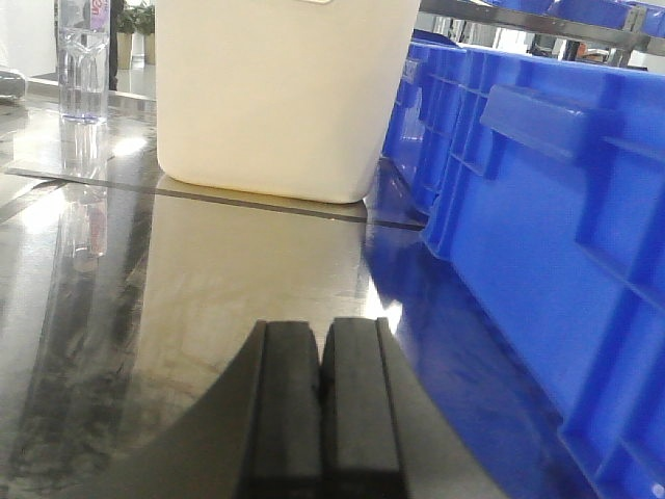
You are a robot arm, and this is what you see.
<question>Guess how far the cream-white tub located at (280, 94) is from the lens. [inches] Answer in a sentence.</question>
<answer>Along the camera's viewing axis, the cream-white tub located at (280, 94) is 18.3 in out.</answer>
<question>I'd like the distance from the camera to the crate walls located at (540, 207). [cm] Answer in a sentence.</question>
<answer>The z-distance from the camera to the crate walls located at (540, 207) is 28.3 cm.</answer>
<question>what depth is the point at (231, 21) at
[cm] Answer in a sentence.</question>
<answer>Looking through the camera, the point at (231, 21) is about 43.8 cm away.</answer>
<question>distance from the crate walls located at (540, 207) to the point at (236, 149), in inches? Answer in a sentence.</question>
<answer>The straight-line distance between the crate walls located at (540, 207) and the point at (236, 149) is 11.5 in.</answer>
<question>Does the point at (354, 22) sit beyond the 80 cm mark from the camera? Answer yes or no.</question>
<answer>No.</answer>
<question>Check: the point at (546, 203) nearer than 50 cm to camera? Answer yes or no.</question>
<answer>Yes.</answer>
